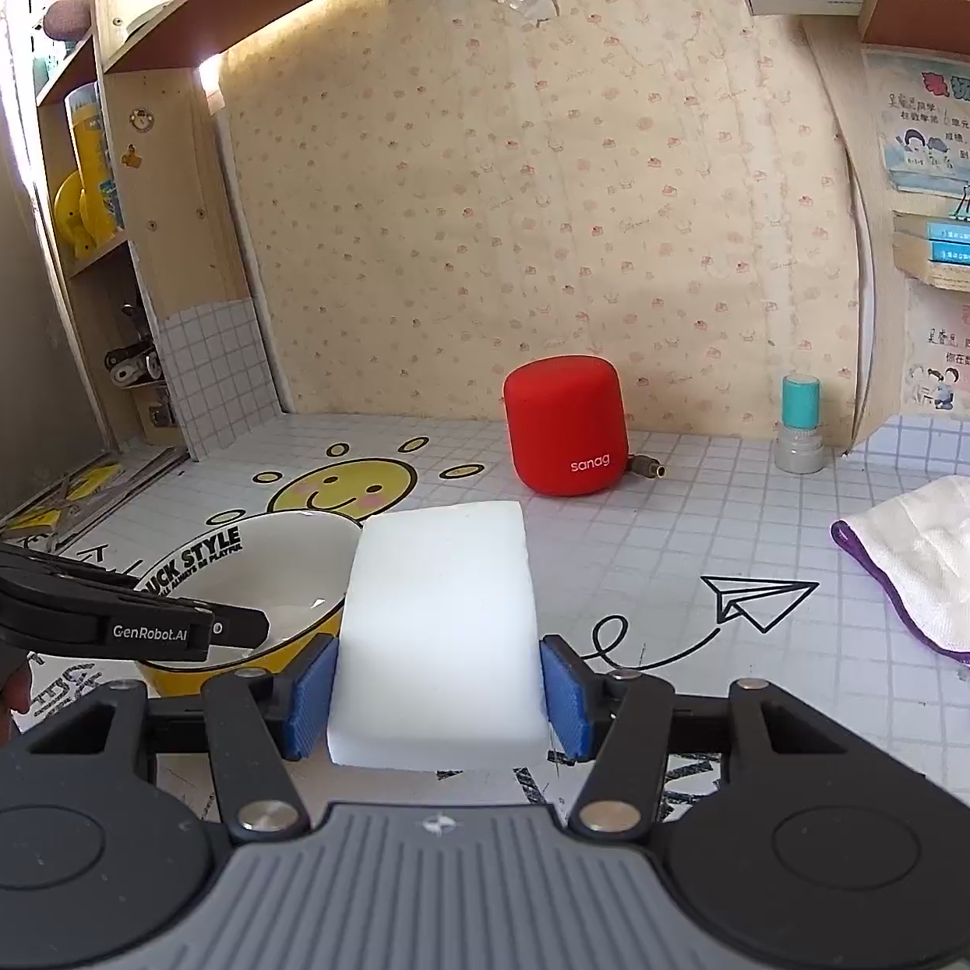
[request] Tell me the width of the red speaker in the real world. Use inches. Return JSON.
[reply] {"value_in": 3.0}
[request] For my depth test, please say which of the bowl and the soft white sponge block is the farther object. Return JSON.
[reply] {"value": "bowl"}
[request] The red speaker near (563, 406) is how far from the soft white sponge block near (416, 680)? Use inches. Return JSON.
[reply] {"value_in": 10.0}
